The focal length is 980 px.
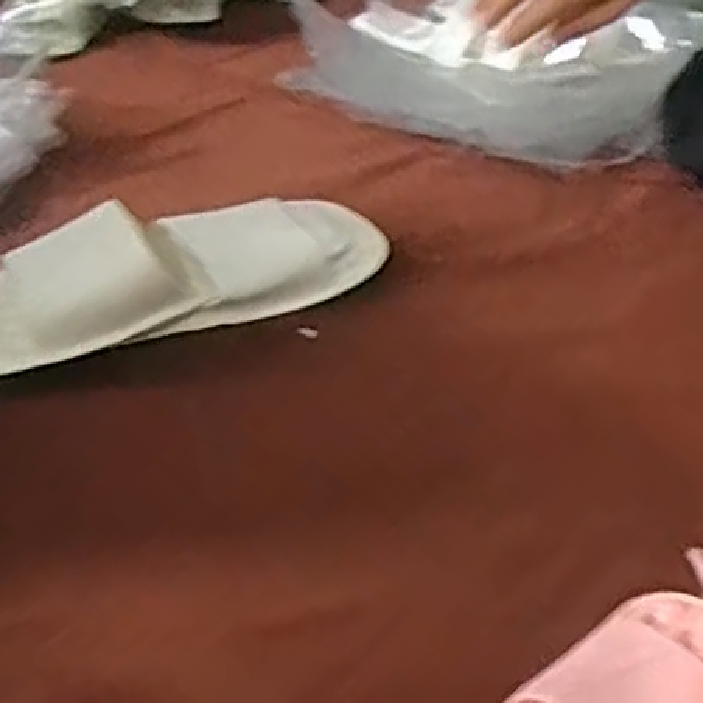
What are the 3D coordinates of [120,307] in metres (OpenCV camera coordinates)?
(-0.148, -0.028, 0.642)

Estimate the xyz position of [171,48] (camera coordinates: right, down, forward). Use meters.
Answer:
(-0.203, -0.342, 1.144)

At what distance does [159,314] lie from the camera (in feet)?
2.135

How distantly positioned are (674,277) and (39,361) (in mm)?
443

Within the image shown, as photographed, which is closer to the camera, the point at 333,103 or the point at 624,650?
the point at 624,650

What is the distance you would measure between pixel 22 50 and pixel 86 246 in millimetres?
381

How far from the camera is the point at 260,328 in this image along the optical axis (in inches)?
26.26

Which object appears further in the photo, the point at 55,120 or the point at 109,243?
the point at 55,120

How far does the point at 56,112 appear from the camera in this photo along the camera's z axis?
0.886 metres

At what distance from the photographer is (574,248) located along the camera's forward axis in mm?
759

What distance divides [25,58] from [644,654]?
80.9 centimetres

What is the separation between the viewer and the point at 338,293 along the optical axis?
69.9 centimetres

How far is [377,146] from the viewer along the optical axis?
881 millimetres

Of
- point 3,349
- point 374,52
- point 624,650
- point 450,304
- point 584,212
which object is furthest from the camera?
point 374,52

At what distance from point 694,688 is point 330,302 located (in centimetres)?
39.7

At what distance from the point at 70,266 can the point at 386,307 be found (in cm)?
21.2

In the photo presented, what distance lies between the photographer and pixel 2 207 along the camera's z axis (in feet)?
2.685

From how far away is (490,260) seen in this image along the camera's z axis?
2.457 ft

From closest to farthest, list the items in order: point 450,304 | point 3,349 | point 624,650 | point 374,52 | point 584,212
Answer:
point 624,650
point 3,349
point 450,304
point 584,212
point 374,52

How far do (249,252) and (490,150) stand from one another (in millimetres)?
291

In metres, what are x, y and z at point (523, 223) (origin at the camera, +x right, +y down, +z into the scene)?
(0.138, -0.102, 0.788)

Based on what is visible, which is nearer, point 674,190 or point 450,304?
point 450,304

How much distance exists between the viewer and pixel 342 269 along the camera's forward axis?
701 millimetres
